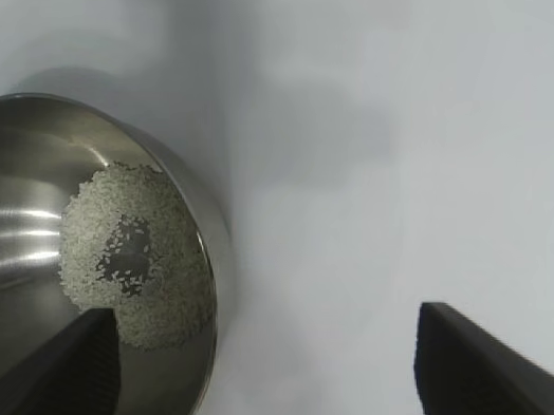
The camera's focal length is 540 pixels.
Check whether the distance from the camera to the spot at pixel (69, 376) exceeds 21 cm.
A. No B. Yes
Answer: A.
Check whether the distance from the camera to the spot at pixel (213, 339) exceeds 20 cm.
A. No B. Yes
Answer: B.
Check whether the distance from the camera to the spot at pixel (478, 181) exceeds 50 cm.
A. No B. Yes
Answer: A.
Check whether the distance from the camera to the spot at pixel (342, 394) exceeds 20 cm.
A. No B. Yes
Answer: B.
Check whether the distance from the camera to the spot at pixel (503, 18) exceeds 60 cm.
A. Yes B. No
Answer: B.
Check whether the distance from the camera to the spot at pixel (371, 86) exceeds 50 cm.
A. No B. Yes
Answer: A.
